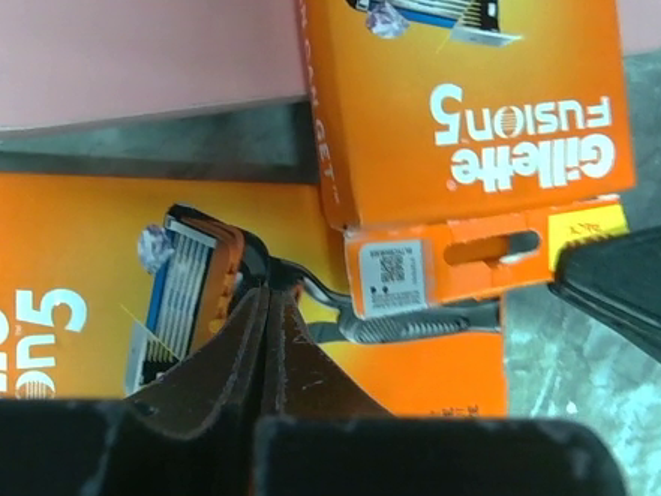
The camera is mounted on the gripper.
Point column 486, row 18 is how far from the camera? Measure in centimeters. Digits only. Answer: 17.1
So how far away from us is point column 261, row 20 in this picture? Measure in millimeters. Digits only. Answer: 166
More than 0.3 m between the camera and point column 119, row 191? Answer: no
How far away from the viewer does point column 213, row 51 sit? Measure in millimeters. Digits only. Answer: 160
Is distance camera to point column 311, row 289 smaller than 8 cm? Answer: no
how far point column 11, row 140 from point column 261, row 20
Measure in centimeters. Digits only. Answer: 8.0
